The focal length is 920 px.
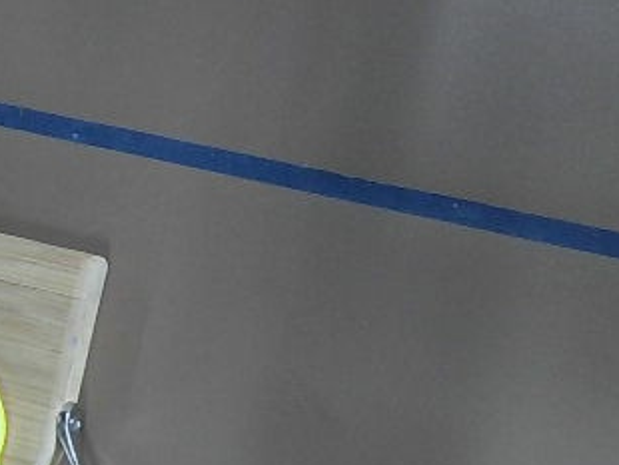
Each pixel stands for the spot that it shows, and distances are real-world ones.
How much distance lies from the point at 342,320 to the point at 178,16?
5.64 inches

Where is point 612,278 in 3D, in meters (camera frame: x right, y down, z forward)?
(0.116, 0.018, 0.349)

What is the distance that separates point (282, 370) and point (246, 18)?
144 mm

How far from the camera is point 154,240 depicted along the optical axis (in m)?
0.386

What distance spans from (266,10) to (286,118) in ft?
0.148

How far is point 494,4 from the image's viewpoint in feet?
1.204

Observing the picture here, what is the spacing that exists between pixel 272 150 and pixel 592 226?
130mm

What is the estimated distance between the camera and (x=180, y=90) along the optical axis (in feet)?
1.277

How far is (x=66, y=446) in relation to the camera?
0.372 meters

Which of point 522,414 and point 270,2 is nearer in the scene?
point 522,414

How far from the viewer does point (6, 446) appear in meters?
0.372

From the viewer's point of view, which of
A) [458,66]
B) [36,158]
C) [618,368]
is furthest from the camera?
[36,158]

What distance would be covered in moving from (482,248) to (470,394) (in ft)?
0.188

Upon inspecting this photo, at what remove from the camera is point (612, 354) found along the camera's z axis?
1.137 feet

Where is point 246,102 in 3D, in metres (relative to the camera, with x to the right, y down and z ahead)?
(-0.026, -0.053, 0.383)

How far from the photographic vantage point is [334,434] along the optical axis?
1.195 ft

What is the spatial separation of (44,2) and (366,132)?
150 mm

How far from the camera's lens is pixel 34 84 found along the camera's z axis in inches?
15.83

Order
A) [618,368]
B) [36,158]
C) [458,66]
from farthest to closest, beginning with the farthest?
[36,158] > [458,66] > [618,368]

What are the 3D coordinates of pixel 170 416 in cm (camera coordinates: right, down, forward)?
(-5.7, 7.6, 37.8)

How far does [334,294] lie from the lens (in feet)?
1.212

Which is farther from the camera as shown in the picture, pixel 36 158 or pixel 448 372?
pixel 36 158

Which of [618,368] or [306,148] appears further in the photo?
[306,148]
